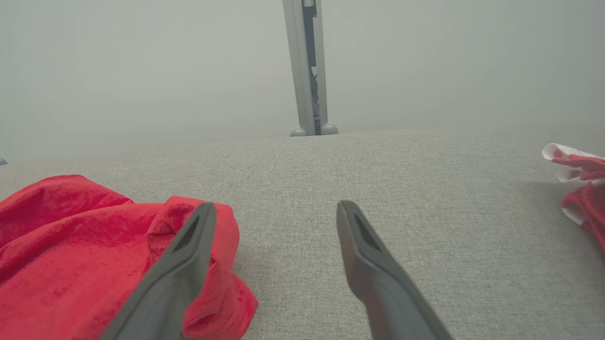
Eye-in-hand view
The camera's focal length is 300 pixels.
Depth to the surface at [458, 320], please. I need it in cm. 18.2 cm.
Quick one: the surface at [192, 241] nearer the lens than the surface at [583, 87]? Yep.
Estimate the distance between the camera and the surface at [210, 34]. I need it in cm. 62.3 cm.
